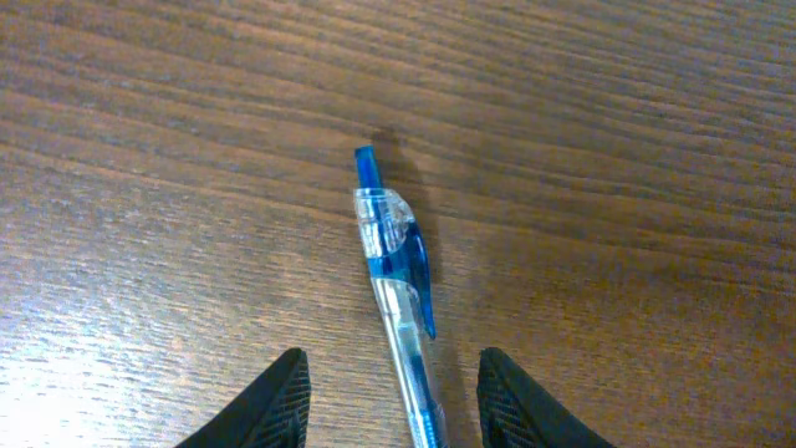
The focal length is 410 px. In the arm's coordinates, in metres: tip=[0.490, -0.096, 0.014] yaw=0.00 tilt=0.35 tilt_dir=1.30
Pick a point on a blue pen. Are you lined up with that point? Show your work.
Blue pen: pixel (393, 244)
Going straight down, the gripper lands at: (389, 342)
Gap right in the picture ≈ 0.001 m
Gap up in the picture ≈ 0.027 m
Picture right, in the arm's axes = (cos(yaw), sin(yaw)) = (cos(0.00), sin(0.00)) = (1.000, 0.000)
Picture up, in the arm's axes = (-sin(yaw), cos(yaw)) = (0.000, 1.000)
Move = gap right × picture right + gap up × picture up = 0.001 × (1.000, 0.000) + 0.027 × (0.000, 1.000) = (0.001, 0.027) m
Goal = tip + move = (0.490, -0.096) + (0.001, 0.027) = (0.491, -0.069) m
Length of the move = √(0.001² + 0.027²) = 0.027 m
Lined up (within 0.02 m)? 0.027 ≥ 0.02, so no
